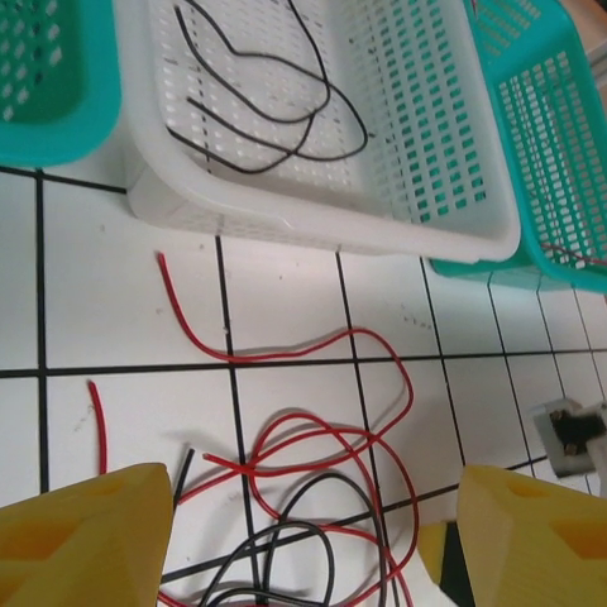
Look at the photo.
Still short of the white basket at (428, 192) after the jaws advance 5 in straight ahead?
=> Yep
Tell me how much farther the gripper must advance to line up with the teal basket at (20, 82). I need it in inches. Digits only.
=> 5.7
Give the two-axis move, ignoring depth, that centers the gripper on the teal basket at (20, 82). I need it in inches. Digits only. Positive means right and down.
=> (-4.5, -2.5)
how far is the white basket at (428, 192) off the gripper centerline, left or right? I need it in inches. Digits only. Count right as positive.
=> +3.4
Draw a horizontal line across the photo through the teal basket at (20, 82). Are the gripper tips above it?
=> Nope
